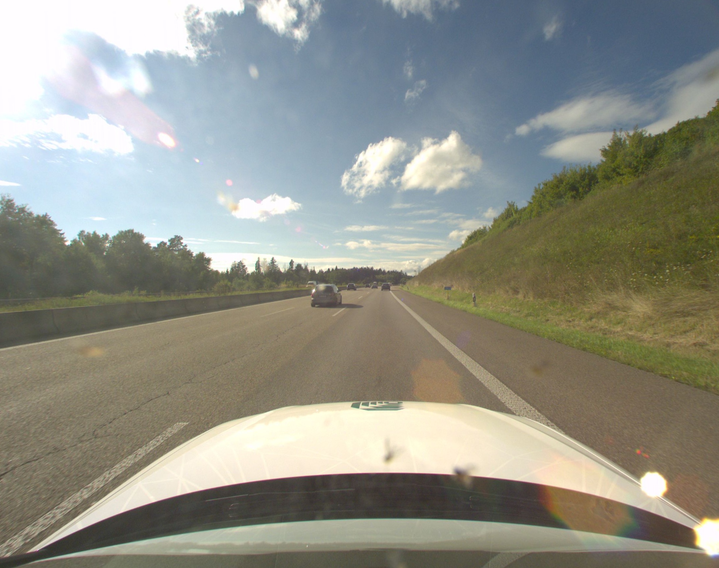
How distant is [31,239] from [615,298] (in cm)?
7857

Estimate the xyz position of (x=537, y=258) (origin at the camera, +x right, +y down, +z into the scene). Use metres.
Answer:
(13.31, -1.87, 22.98)

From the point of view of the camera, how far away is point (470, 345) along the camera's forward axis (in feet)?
24.3

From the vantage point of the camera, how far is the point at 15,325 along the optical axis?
32.2 feet

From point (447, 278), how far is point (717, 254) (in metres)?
32.9

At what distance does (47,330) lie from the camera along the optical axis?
34.6 feet

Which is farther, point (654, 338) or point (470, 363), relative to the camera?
point (654, 338)

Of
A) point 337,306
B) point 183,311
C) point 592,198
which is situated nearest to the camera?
point 183,311

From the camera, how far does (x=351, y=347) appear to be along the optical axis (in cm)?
763

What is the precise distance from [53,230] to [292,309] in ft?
229

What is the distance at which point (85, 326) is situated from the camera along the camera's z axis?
38.8 feet

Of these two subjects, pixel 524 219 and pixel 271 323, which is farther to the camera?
pixel 524 219

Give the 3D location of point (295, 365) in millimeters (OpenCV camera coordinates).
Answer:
(-1205, 1528, 6072)

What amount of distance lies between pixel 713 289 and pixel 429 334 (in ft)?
23.9

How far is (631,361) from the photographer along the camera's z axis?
5565 mm

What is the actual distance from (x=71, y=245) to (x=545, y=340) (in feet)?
261

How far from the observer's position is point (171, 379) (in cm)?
540

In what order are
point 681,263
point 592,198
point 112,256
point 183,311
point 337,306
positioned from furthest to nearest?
point 112,256
point 592,198
point 337,306
point 183,311
point 681,263

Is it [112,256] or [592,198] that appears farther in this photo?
[112,256]

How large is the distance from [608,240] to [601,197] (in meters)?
15.3

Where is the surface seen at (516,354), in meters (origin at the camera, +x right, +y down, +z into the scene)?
(3.30, 1.45, 6.47)

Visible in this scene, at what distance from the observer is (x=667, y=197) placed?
1595 centimetres

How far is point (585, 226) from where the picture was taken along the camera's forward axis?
2209 centimetres
